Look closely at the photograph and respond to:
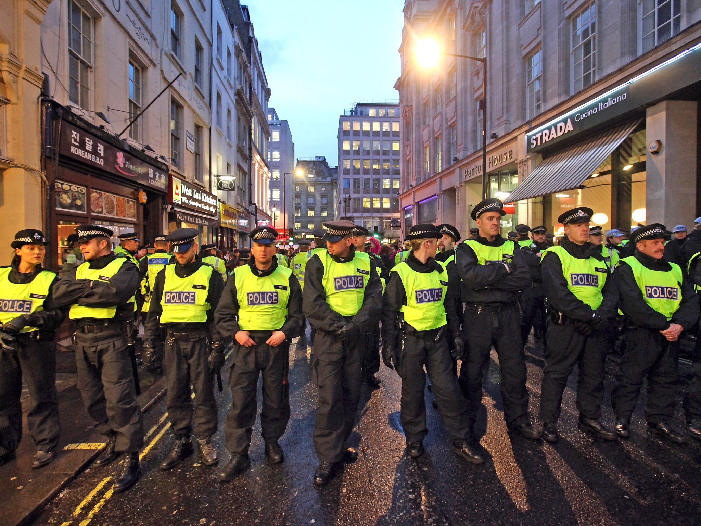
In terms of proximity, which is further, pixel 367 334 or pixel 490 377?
pixel 490 377

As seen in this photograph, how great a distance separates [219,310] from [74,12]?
31.0 feet

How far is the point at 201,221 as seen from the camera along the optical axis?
1611 centimetres

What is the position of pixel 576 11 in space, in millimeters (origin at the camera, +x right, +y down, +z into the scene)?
(7906, -8766, 13000)

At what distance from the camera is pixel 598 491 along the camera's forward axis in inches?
112

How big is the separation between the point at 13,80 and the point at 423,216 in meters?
28.2

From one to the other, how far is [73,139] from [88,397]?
6371mm

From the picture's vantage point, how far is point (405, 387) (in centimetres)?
349

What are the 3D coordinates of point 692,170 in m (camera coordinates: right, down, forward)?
(8.63, -2.33, 9.41)

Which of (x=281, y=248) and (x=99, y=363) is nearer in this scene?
(x=99, y=363)

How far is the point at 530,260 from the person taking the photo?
243 inches

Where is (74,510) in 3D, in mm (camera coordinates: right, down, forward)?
(-2086, 1867, 2811)

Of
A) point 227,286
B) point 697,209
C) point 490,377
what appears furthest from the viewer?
point 697,209

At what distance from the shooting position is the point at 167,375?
11.6 ft

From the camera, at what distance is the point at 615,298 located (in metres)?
3.71

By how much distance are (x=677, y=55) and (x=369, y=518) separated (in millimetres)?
11773

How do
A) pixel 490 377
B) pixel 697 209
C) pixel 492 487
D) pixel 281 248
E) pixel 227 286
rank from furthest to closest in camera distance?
pixel 281 248, pixel 697 209, pixel 490 377, pixel 227 286, pixel 492 487

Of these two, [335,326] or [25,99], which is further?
[25,99]

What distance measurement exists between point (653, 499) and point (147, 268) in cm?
738

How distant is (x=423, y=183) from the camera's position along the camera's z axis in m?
30.2

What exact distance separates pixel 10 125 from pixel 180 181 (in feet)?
26.2

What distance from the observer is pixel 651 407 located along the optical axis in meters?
3.72

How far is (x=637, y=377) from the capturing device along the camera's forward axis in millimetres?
3668
